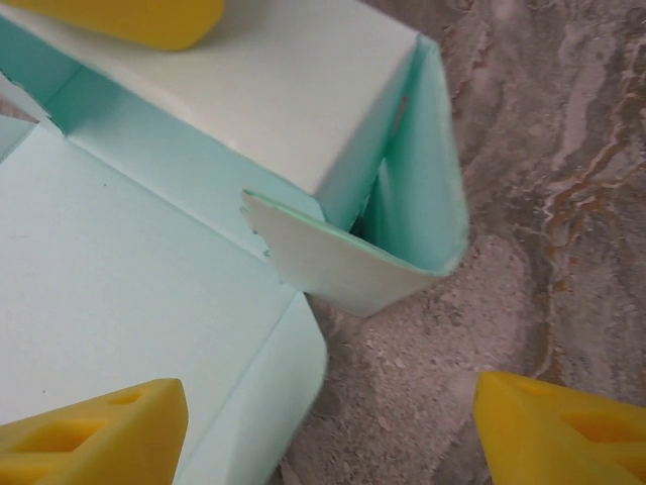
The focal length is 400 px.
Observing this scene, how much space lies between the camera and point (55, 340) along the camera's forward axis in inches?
5.92

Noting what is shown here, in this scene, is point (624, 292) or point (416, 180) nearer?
point (416, 180)

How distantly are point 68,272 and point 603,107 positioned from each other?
0.837 ft

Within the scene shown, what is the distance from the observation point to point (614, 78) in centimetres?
19.7

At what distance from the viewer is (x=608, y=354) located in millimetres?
159

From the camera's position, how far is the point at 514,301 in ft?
0.535

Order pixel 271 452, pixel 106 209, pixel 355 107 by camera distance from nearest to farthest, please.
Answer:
pixel 355 107, pixel 271 452, pixel 106 209

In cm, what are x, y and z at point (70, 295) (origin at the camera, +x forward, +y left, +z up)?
(15.5, 10.1, -2.1)

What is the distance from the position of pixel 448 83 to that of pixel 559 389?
15.7 cm

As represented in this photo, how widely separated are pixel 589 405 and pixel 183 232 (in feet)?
0.479

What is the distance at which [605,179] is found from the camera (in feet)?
0.593

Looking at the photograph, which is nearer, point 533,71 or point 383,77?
point 383,77

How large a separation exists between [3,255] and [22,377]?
0.050 metres

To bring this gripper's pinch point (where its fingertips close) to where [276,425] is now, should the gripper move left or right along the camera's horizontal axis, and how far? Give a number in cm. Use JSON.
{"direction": "left", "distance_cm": 1.9}

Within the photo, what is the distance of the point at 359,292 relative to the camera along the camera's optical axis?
0.110m

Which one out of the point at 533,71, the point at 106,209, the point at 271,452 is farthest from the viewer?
the point at 533,71

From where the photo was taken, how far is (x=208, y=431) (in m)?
0.144

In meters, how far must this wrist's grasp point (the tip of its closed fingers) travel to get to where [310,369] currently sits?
0.060

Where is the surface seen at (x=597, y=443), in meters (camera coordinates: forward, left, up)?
(0.061, -0.043, -0.031)

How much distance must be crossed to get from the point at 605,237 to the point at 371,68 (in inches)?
6.19

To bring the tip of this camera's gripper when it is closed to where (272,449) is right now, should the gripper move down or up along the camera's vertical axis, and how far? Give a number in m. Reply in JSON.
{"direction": "down", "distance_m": 0.040}

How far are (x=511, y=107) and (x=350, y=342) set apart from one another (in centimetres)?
13.6

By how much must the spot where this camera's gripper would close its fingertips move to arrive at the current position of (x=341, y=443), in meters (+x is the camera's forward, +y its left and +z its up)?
(0.052, -0.005, -0.039)

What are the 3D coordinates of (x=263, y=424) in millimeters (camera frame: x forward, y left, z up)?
(146, 22, -67)

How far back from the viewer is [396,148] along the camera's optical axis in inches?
3.87

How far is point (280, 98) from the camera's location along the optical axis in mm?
69

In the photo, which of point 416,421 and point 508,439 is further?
point 416,421
